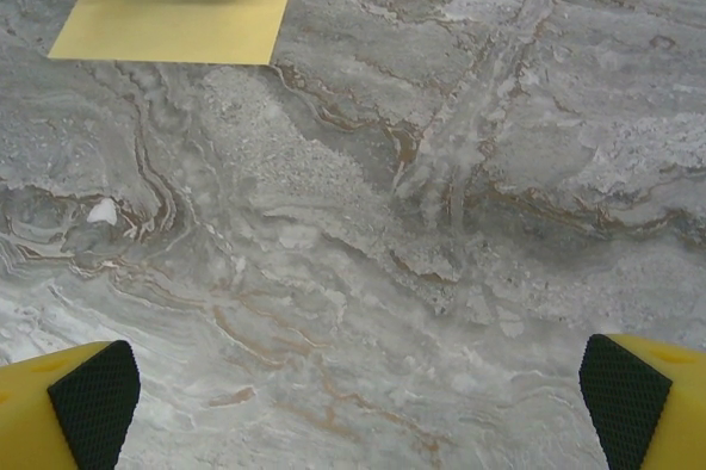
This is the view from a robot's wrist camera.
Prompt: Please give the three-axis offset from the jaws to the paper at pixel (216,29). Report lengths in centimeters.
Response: 10.6 centimeters to the left, 2.8 centimeters up and 30.4 centimeters forward in the hand's frame.

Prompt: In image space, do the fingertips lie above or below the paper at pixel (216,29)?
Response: In the frame, the fingertips are below the paper at pixel (216,29).

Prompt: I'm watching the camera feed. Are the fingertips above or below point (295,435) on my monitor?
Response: The fingertips appear above point (295,435) in the image.

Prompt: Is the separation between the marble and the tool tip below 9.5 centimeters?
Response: No.

